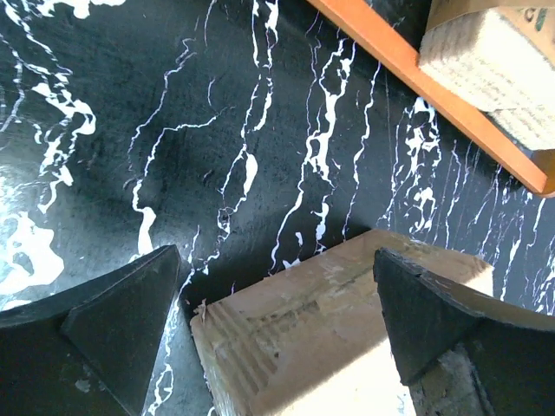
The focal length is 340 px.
- Which is closer to where the photo was taken from, the point at 251,396 or the point at 354,223?
[a] the point at 354,223
[b] the point at 251,396
- b
- Which is closer to where the photo was taken from, the point at 9,161 or the point at 157,182?
[a] the point at 157,182
[b] the point at 9,161
- b
- Which is closer to where the photo was taken from, the point at 29,184 or the point at 424,403?
[a] the point at 424,403
[b] the point at 29,184
- a
- The point at 90,224 is how far from the camera?
[a] 29.8 cm
[b] 18.5 cm
- b
- how far away is the point at 354,223 from the point at 9,161
[a] 40.3 cm
[b] 22.8 cm
[c] 12.9 cm
[d] 7.3 cm
- b
- how far is it the point at 251,396 to the point at 157,182
[a] 5.0 cm
[b] 12.6 cm
[c] 3.1 cm
[d] 7.9 cm
- b
- how far between the point at 424,403 and the point at 90,224
[a] 8.7 cm
[b] 12.4 cm
[c] 25.3 cm
[d] 17.7 cm
- d
